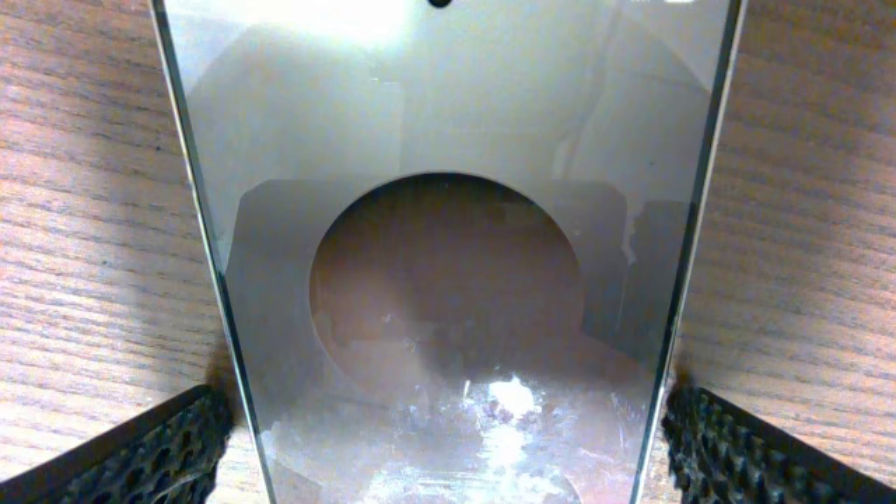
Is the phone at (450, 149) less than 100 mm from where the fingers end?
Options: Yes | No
Yes
